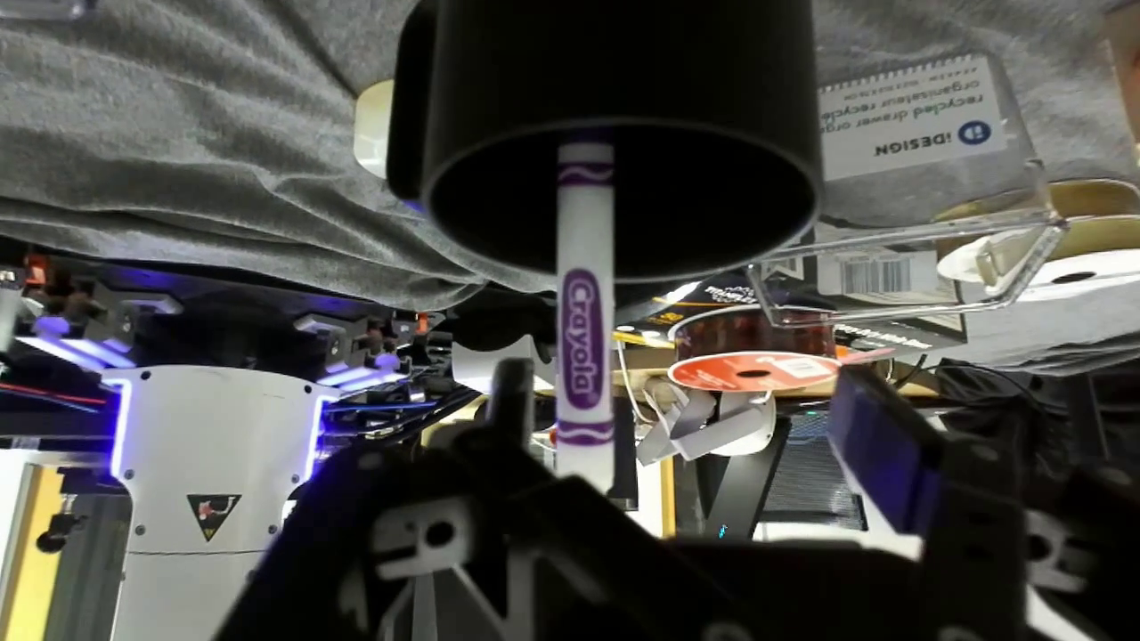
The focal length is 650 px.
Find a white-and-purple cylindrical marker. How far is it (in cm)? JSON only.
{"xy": [583, 442], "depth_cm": 15.3}
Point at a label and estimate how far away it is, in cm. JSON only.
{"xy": [912, 117], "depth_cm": 23.6}
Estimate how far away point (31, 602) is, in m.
2.652
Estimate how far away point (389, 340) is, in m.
0.545
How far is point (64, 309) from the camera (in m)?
0.448
